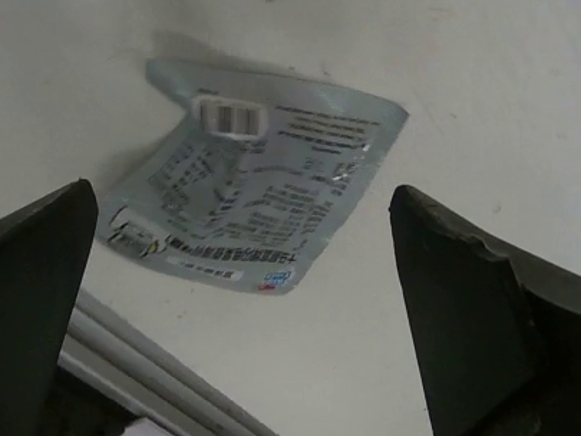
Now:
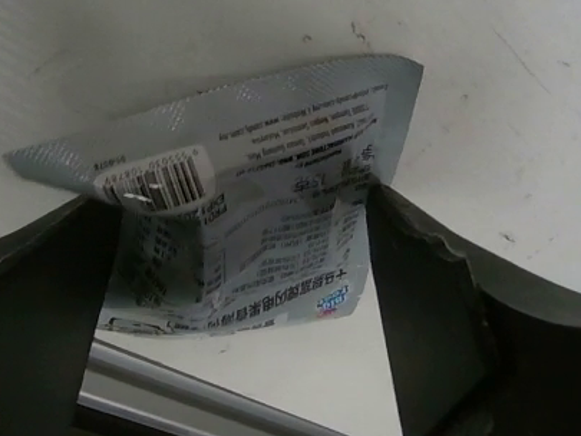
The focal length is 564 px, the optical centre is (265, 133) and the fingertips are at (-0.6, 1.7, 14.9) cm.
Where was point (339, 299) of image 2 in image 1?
[280, 280]
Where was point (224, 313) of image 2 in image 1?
[210, 244]
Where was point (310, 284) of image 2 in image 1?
[269, 255]
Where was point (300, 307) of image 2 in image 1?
[253, 273]
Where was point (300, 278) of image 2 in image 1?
[267, 245]
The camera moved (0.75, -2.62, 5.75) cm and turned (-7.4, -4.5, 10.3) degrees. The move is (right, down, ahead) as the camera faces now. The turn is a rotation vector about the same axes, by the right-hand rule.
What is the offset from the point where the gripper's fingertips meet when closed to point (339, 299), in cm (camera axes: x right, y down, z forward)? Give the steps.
Match in image 1: (280, 280)
Lens distortion: small
Corrected for the turn = (280, 280) rotated by (7.4, 4.5, -10.3) degrees = (343, 197)
Parallax in y = 197 - 299 = -102 px
Pixels from centre = 197 - 133 = 64 px
Depth = (focal length · move down - pixels from centre · move ahead) / parallax = (564 · (-2.62) - 64 · 5.75) / (-102) = (-1477.68 - 368) / (-102) = -1845.68 / (-102) = 18.1 cm
Right of the camera = (x - centre x) · depth / focal length = (339 - 265) · 18.1 / 564 = 2.4 cm
Down from the camera = (y - centre y) · depth / focal length = (299 - 133) · 18.1 / 564 = 5.3 cm
From the fingertips = (right, down, depth) - fingertips = (2.4, 5.3, 18.1) - (-0.6, 1.7, 14.9) = (3.0, 3.6, 3.2) cm
Would the fingertips close on that exact spot? no
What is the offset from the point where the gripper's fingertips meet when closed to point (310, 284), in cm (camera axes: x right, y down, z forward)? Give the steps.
Match in image 1: (269, 255)
Lens distortion: small
Corrected for the turn = (269, 255) rotated by (7.4, 4.5, -10.3) degrees = (328, 175)
Parallax in y = 175 - 284 = -109 px
Pixels from centre = 175 - 133 = 42 px
Depth = (focal length · move down - pixels from centre · move ahead) / parallax = (564 · (-2.62) - 42 · 5.75) / (-109) = (-1477.68 - 241.5) / (-109) = -1719.18 / (-109) = 15.8 cm
Right of the camera = (x - centre x) · depth / focal length = (310 - 265) · 15.8 / 564 = 1.3 cm
Down from the camera = (y - centre y) · depth / focal length = (284 - 133) · 15.8 / 564 = 4.2 cm
From the fingertips = (right, down, depth) - fingertips = (1.3, 4.2, 15.8) - (-0.6, 1.7, 14.9) = (1.9, 2.5, 0.9) cm
Would the fingertips close on that exact spot? no
